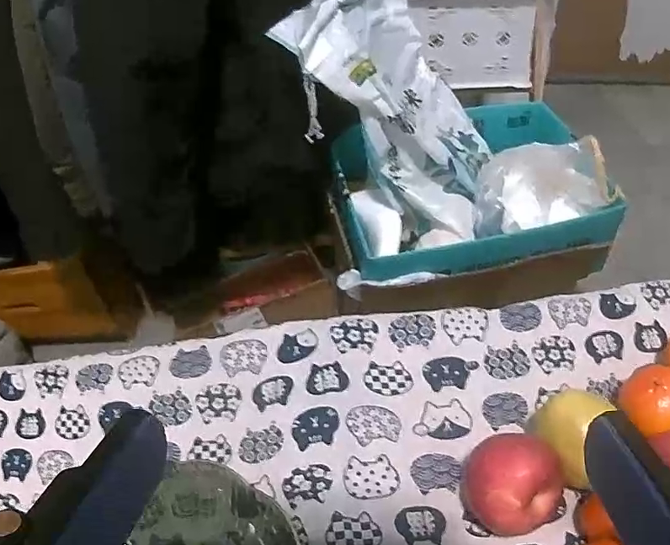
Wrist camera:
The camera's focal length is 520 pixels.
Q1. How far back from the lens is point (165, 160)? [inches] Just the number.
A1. 22.9

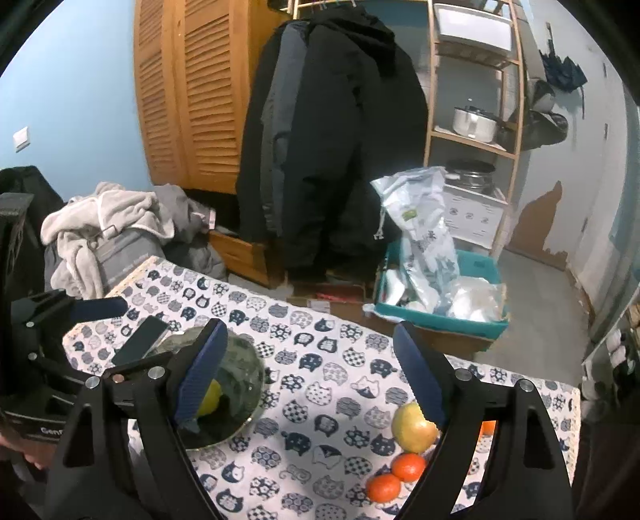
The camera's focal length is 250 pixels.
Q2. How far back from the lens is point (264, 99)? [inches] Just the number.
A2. 22.2

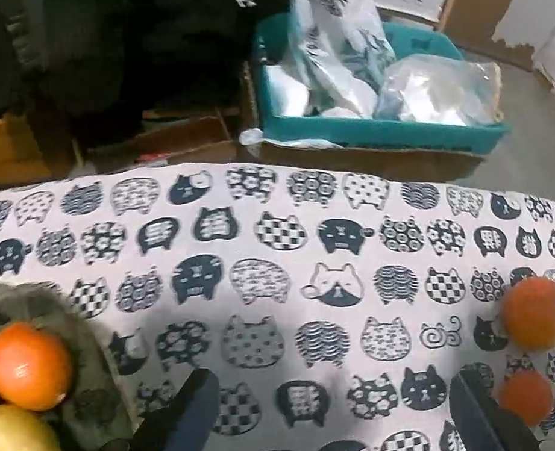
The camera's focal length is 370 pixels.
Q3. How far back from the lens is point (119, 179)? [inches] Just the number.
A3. 12.1

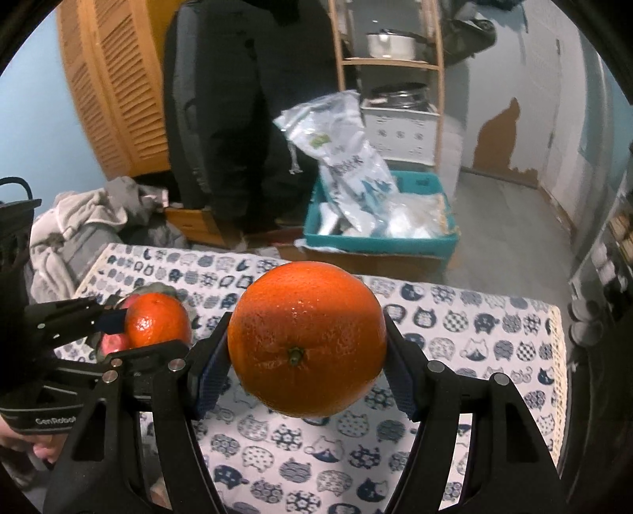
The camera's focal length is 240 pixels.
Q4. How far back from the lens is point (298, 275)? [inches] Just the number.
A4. 3.5

